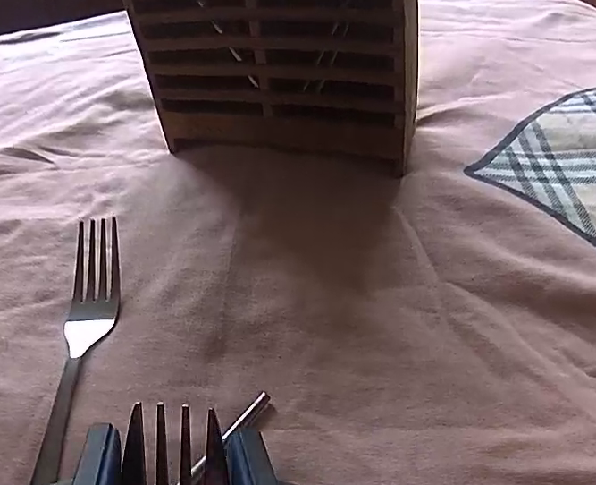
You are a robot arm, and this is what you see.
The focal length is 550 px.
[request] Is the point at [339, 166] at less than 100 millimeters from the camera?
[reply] No
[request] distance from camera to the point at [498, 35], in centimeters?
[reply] About 44.6 centimeters
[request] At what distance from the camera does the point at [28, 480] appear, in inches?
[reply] About 6.3 inches
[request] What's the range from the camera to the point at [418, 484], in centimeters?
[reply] About 15.5 centimeters
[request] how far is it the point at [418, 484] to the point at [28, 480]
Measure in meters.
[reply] About 0.130 meters
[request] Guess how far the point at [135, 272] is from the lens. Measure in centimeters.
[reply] About 23.8 centimeters
